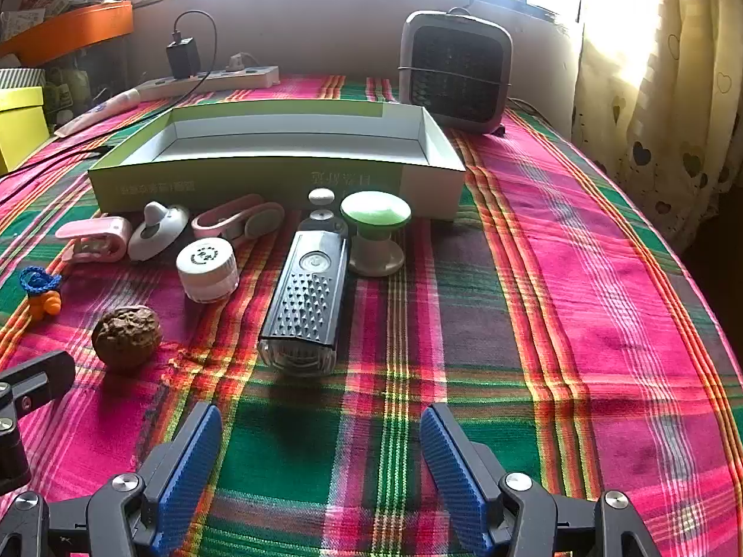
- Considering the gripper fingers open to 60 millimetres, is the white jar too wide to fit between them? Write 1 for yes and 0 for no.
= 0
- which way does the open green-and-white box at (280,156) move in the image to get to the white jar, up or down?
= down
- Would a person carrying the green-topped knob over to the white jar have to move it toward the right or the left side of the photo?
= left
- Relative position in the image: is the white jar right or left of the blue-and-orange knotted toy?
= right
